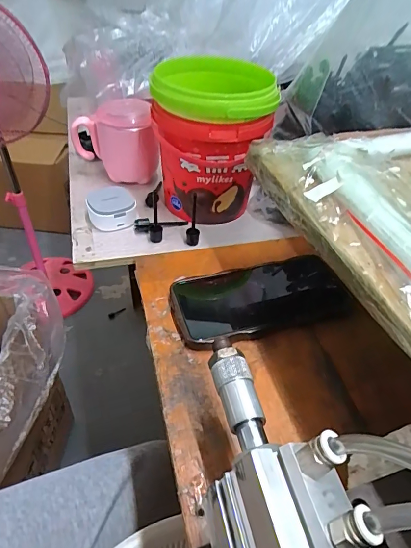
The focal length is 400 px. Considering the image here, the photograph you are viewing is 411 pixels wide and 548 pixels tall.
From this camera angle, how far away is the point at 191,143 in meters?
0.400

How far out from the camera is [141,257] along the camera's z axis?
1.405 ft

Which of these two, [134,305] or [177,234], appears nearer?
[177,234]

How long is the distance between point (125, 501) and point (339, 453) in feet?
1.066

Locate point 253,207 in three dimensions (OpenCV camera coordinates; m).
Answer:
(0.062, -0.085, 0.505)

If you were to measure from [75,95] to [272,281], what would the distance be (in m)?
0.507

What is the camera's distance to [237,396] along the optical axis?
0.231 meters

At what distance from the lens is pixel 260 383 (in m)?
0.320

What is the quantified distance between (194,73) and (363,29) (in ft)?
0.615

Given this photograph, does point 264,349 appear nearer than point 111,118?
Yes

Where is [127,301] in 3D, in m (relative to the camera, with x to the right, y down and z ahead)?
(-0.263, 0.094, 1.336)

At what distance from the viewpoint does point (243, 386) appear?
0.772ft

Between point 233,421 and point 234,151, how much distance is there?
28.0cm

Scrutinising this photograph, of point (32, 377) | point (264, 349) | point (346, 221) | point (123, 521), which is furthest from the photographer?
point (32, 377)

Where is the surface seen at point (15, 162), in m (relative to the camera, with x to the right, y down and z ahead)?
(-0.681, -0.399, 1.419)

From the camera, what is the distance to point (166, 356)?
1.104 ft

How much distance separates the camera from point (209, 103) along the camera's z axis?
373 mm

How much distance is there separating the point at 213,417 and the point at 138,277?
16.8cm

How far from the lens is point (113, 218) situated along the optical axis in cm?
45.3

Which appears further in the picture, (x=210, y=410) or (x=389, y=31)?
(x=389, y=31)

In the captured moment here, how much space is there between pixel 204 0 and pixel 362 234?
1.753 feet

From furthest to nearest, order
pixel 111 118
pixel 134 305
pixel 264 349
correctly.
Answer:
pixel 134 305
pixel 111 118
pixel 264 349

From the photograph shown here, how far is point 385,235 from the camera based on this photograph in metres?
0.230
